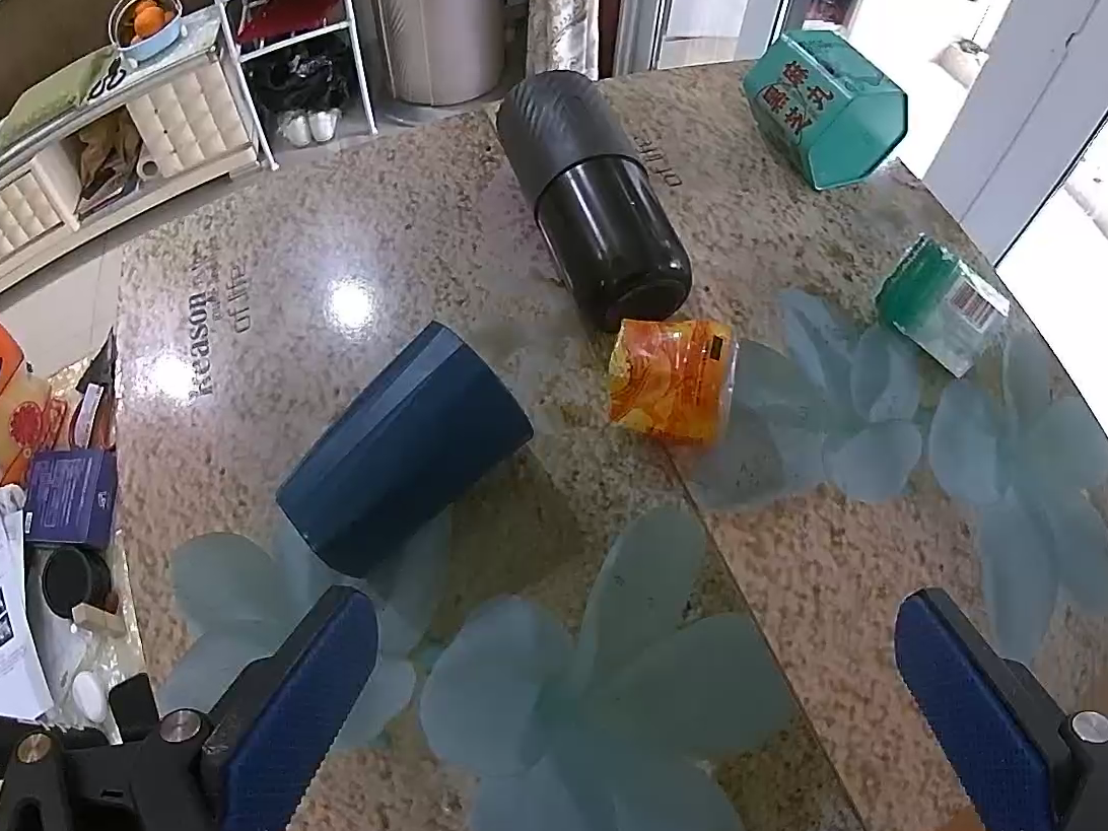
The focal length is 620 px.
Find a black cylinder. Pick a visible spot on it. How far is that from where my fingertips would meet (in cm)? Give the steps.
Where the fingertips would meet: at (644, 576), depth ≈ 13.1 cm
Black cylinder: at (582, 178), depth ≈ 33.0 cm
Ahead = object depth - fingertip depth = 33.0 - 13.1 = 19.9 cm
Right of the fingertips ≈ -3.5 cm
Down from the fingertips ≈ -16.7 cm
Straight-line distance = sqrt(ahead^2 + right^2 + down^2) = sqrt(19.9^2 + (-3.5)^2 + (-16.7)^2) = 26.2 cm
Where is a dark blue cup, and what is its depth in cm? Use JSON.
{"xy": [435, 420], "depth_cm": 25.9}
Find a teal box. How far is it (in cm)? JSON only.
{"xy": [824, 104], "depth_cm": 38.3}
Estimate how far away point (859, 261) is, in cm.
42.3
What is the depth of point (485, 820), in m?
0.24
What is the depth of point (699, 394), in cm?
28.9
